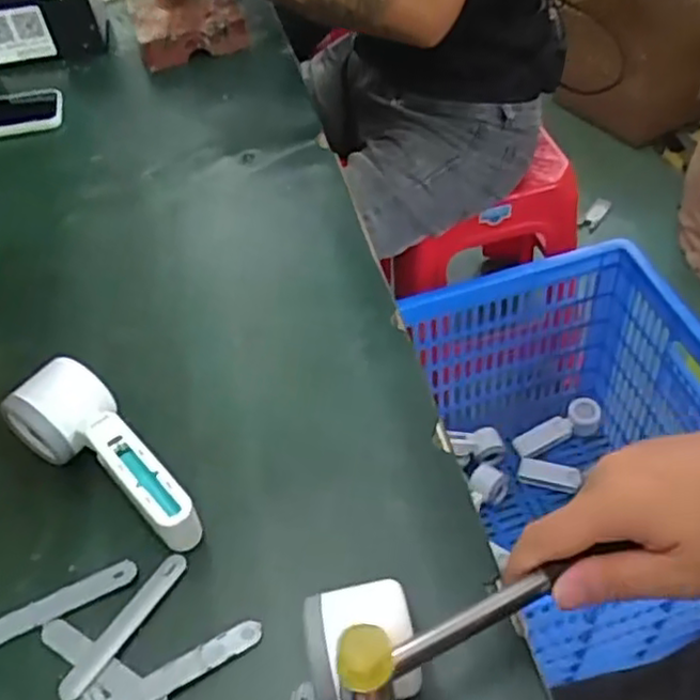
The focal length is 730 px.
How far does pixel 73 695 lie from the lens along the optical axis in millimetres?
419

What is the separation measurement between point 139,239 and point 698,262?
1.355 metres

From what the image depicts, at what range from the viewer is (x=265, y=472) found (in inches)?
19.97

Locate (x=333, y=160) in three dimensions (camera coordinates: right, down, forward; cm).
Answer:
(-1.5, -18.9, 72.7)

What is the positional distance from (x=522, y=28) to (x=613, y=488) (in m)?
0.841

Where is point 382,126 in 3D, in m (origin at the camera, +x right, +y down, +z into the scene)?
(0.048, -0.329, 1.069)

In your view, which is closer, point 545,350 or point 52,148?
point 52,148

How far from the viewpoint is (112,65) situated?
0.921 meters

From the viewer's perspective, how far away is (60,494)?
505 mm

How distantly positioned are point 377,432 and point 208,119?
1.490ft

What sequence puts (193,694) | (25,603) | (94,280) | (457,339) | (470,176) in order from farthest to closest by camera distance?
(457,339) > (470,176) > (94,280) > (25,603) > (193,694)

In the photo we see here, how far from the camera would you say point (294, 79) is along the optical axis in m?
0.879

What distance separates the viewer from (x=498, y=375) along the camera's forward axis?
125.6 cm

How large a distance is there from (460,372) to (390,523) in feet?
2.513

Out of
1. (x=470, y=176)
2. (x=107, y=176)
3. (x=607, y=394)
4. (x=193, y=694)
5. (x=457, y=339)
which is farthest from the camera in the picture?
(x=607, y=394)

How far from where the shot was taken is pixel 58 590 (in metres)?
0.462

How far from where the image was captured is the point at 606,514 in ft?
1.167

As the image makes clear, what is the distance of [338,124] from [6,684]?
3.228ft

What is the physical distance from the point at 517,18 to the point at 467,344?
1.584 feet

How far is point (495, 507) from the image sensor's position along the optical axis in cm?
127.5

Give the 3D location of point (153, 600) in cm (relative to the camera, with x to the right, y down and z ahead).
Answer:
(-11.8, 15.0, 45.1)

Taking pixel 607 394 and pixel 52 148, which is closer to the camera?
pixel 52 148

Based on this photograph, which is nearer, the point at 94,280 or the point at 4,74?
the point at 94,280
